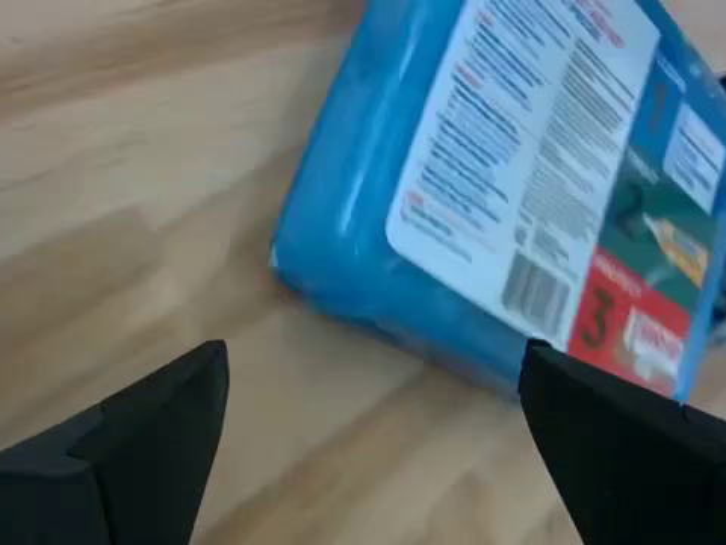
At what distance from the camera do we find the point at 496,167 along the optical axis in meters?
0.138

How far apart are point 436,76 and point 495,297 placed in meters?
0.061

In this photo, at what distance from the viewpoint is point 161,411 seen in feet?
0.233

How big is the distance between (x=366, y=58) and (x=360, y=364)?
0.101 m

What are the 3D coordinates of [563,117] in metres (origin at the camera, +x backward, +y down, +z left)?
(-0.151, -0.047, -0.060)

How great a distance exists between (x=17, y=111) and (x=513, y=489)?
234 mm

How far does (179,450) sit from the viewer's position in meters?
0.078

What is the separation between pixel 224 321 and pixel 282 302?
0.78 inches

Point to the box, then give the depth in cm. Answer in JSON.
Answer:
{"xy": [508, 182], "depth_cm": 14.1}

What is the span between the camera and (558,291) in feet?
0.497

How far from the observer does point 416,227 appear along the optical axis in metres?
0.126

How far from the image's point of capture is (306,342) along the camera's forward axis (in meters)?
0.166

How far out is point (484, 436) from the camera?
0.211 meters

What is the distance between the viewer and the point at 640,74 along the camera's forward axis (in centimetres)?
16.8

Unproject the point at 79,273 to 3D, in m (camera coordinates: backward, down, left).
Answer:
(-0.131, 0.000, 0.079)
